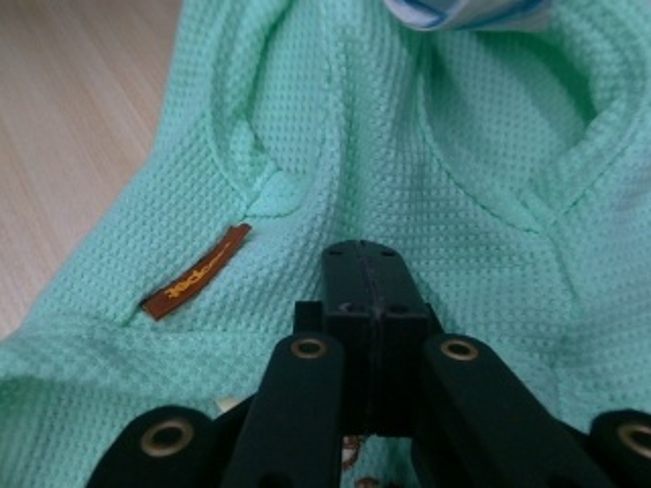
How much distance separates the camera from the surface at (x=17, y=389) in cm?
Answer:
8.8 cm
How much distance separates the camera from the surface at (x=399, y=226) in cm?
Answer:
10.3 cm
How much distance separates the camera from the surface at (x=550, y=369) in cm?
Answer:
9.0 cm
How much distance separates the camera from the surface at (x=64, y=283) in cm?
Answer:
10.0 cm
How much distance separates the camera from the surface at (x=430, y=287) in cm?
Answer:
9.8 cm
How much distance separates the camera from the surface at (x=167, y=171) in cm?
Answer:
11.9 cm
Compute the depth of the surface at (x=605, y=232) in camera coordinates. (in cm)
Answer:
9.8 cm
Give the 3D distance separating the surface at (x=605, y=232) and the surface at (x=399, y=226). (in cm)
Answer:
4.4 cm
